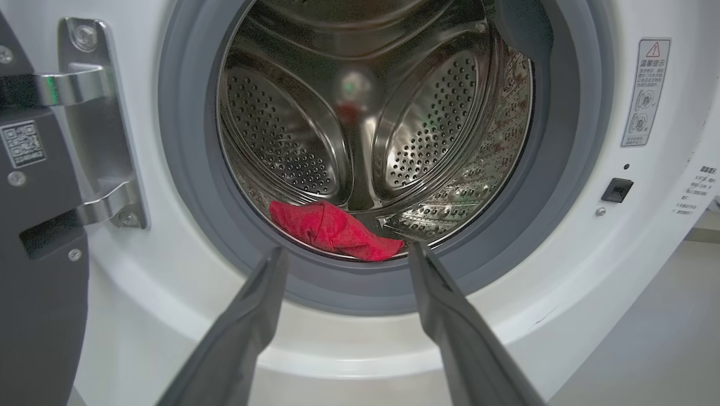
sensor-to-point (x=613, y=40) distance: 19.3 cm
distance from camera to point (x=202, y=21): 15.9 cm
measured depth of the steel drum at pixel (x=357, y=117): 51.6 cm
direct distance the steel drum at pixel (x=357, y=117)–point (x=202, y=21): 36.8 cm
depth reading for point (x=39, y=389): 16.2 cm
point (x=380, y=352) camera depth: 32.3 cm
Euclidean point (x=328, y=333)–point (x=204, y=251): 14.5 cm
